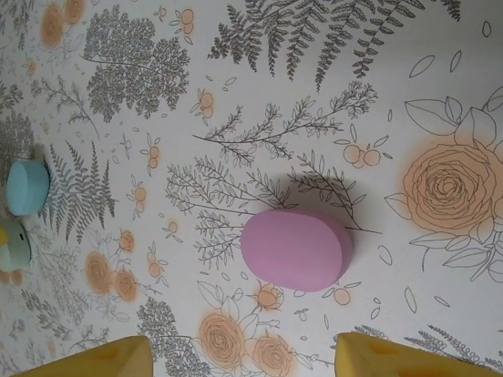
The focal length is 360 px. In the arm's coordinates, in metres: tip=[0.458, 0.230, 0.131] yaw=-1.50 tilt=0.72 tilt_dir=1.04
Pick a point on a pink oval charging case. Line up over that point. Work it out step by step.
Pink oval charging case: pixel (294, 249)
Where the gripper would land: (368, 271)
Error right in the image ≈ -0.029 m
Error up in the image ≈ 0.013 m
Image right, in the arm's axes = (cos(yaw), sin(yaw)) = (cos(-1.50), sin(-1.50)) = (0.071, -0.997)
Image up, in the arm's axes = (-sin(yaw), cos(yaw)) = (0.997, 0.071)
Move = error right * image right + error up * image up = -0.029 * (0.071, -0.997) + 0.013 * (0.997, 0.071) = (0.011, 0.030) m
Goal = tip + move = (0.458, 0.230) + (0.011, 0.030) = (0.469, 0.260) m
Distance to move = sqrt(0.011^2 + 0.030^2) = 0.032 m
Lined up already (within 0.02 m)? 0.032 >= 0.02, so no
